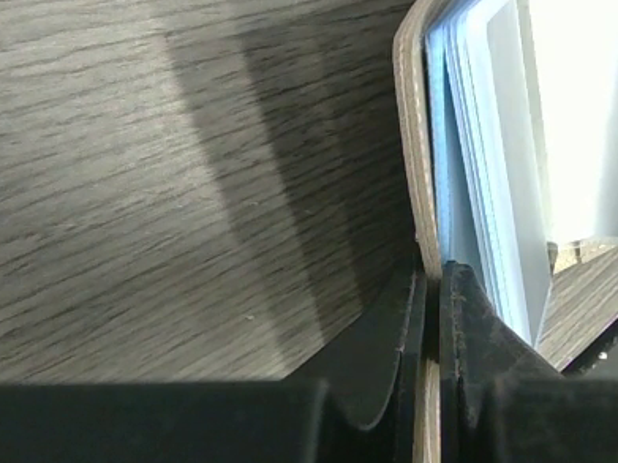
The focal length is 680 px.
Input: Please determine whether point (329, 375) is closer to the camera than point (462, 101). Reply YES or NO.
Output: YES
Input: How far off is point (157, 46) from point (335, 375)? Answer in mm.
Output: Approximately 76 mm
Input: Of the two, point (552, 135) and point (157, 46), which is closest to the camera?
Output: Point (157, 46)
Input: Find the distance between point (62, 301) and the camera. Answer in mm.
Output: Approximately 131 mm
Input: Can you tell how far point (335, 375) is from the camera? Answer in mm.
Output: Approximately 86 mm
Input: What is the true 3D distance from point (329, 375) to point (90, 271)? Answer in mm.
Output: Approximately 63 mm
